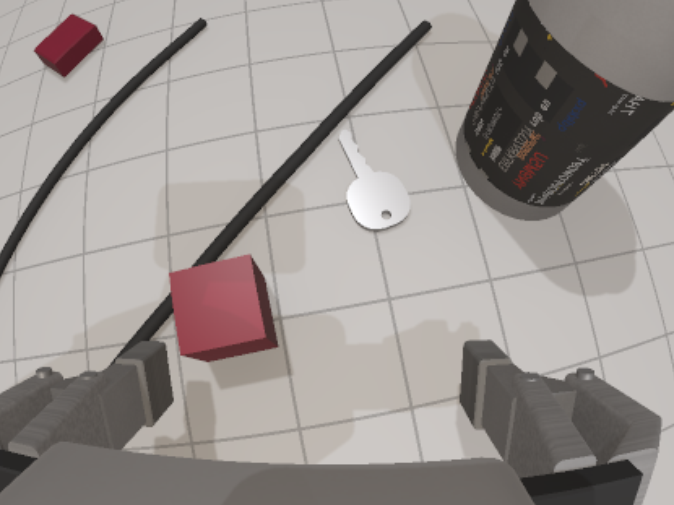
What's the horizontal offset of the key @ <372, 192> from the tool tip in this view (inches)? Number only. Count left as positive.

-0.8

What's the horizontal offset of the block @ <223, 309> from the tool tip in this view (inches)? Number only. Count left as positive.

1.1

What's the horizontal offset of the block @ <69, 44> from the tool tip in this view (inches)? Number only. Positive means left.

5.5

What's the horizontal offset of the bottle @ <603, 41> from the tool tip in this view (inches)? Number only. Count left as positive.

-2.8

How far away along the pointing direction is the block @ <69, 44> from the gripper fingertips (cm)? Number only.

7.7

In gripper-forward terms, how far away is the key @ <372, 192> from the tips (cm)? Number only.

5.4

